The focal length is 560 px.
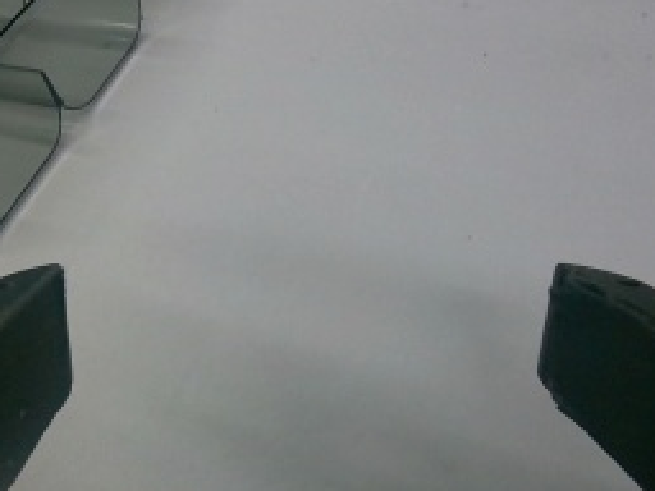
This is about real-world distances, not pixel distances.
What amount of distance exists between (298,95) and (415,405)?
0.11 meters

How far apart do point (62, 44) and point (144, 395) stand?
12.0cm

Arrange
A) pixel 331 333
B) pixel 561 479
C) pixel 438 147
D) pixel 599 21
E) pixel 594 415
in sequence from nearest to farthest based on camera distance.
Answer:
pixel 594 415
pixel 561 479
pixel 331 333
pixel 438 147
pixel 599 21

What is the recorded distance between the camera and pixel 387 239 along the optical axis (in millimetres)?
160

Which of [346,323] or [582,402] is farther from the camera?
[346,323]

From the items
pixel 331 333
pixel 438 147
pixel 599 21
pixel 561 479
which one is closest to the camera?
pixel 561 479

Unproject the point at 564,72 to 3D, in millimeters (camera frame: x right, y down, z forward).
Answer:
(76, -56, 193)

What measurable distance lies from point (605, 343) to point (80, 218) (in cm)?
14.7

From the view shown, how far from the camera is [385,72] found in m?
0.20

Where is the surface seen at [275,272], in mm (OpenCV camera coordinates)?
(-15, 8, 155)

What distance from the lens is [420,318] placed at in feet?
0.48

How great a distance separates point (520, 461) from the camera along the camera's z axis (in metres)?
0.13

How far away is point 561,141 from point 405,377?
89mm

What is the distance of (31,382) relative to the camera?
76mm

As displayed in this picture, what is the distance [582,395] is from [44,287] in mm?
85

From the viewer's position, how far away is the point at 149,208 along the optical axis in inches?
6.69

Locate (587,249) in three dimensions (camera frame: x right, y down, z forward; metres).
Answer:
(0.067, 0.001, 0.155)

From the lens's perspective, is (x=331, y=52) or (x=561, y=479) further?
(x=331, y=52)

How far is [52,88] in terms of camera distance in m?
0.17

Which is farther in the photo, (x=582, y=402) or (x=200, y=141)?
(x=200, y=141)

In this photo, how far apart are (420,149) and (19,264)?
13.0cm

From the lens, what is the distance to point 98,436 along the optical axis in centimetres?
13.1

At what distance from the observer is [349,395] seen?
0.14 metres
